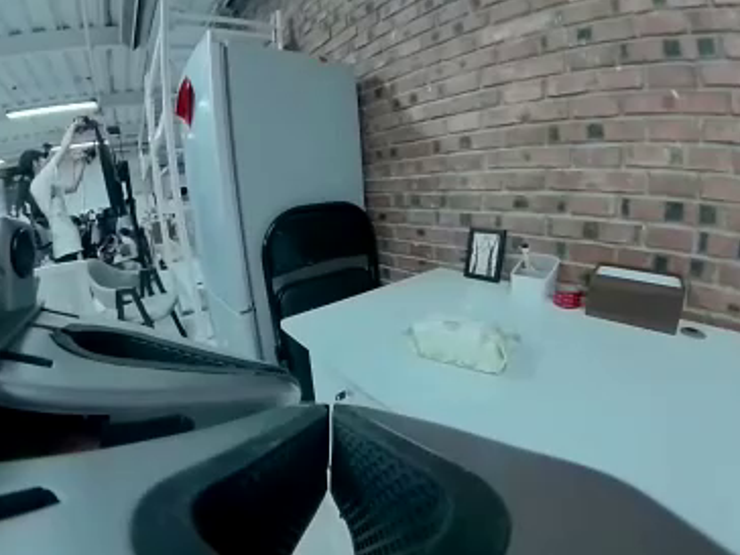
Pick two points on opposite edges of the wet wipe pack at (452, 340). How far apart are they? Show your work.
Physical span ≈ 15.7 cm
Endpoints: (408, 332), (506, 351)
Span in the image = √((506 - 408)² + (351 - 332)²) = 100 px
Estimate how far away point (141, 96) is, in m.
3.540
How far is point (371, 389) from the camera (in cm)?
44.2
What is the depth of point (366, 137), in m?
1.171
